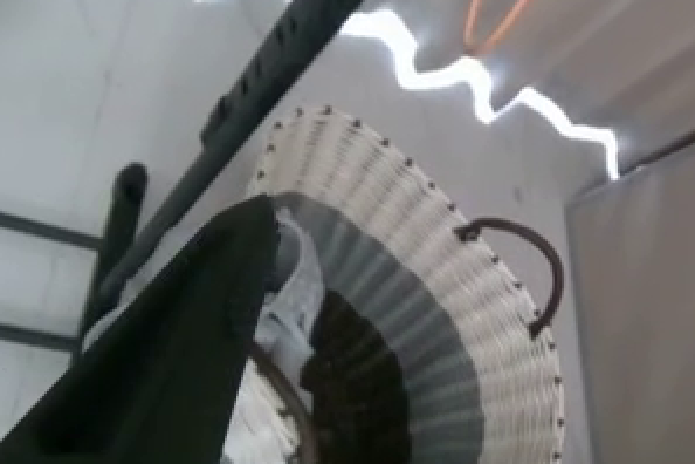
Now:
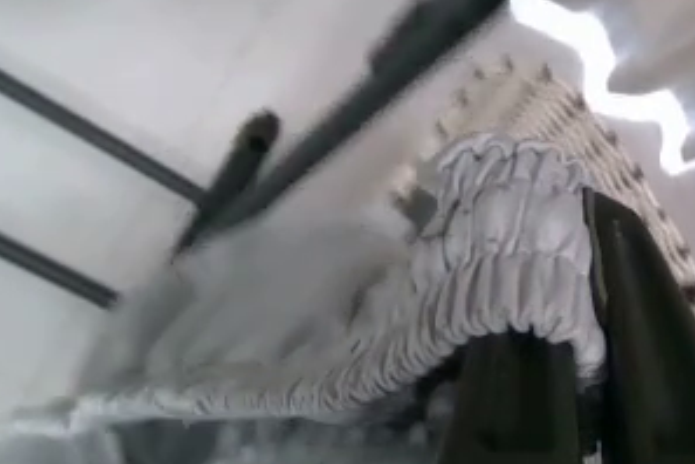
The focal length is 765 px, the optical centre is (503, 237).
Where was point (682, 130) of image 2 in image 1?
[487, 85]
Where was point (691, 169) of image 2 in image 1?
[504, 113]
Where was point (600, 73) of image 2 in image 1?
[406, 59]
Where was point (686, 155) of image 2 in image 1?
[495, 105]
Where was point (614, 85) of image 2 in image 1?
[420, 66]
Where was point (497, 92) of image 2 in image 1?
[295, 134]
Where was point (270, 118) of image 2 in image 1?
[136, 167]
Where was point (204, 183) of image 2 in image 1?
[98, 233]
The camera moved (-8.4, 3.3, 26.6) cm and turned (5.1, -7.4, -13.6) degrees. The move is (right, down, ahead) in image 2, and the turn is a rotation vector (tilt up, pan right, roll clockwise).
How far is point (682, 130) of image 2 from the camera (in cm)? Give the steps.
Same point in image 1: (487, 85)
Lens distortion: small
Without the rotation = (487, 85) rotated by (-5.1, 7.4, 13.6) degrees = (613, 165)
Parallax in x = 613 − 682 = -69 px
Pixels from centre = 613 − 503 = 110 px
Depth = (focal length × move right − pixels from centre × move ahead) ÷ parallax = (765 × (-8.4) − 110 × 26.6) ÷ (-69) = (-6426 − 2926) ÷ (-69) = -9352 ÷ (-69) = 135.5 cm
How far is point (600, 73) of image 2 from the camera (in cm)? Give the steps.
Same point in image 1: (406, 59)
Lens distortion: small
Without the rotation = (406, 59) rotated by (-5.1, 7.4, 13.6) degrees = (541, 124)
Parallax in x = 541 − 600 = -59 px
Pixels from centre = 541 − 503 = 38 px
Depth = (focal length × move right − pixels from centre × move ahead) ÷ parallax = (765 × (-8.4) − 38 × 26.6) ÷ (-59) = (-6426 − 1010.8) ÷ (-59) = -7436.8 ÷ (-59) = 126.0 cm
